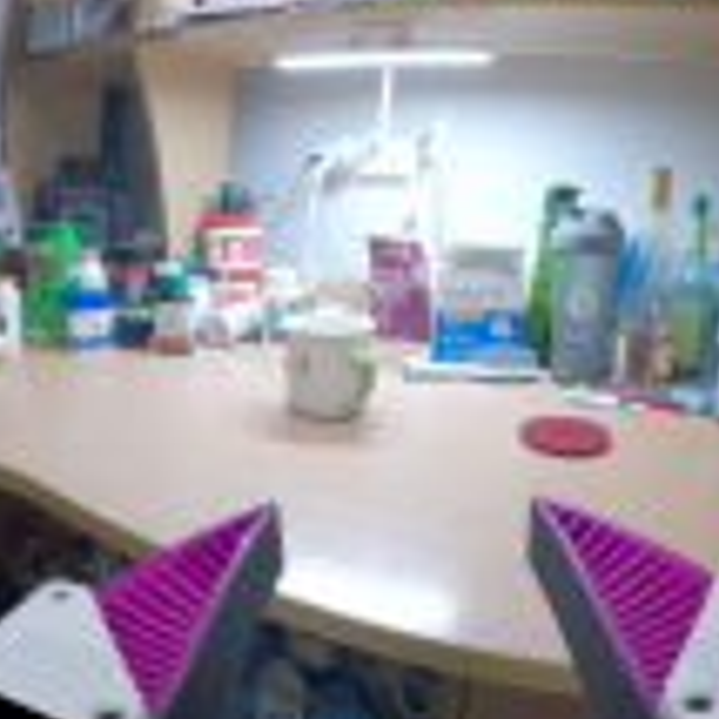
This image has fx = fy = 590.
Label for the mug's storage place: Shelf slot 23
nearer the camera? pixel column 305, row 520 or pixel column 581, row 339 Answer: pixel column 305, row 520
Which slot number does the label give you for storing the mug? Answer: Slot 23
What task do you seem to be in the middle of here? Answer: Moving the mug, perhaps onto the coaster
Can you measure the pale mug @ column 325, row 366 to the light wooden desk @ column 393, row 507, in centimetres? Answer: approximately 18.9 cm
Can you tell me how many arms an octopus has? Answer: An octopus has eight arms.
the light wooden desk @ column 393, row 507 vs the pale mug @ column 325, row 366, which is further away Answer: the pale mug
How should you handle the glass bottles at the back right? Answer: Grip gently and keep them upright
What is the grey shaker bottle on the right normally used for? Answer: It is used for mixing and drinking things like protein shakes.
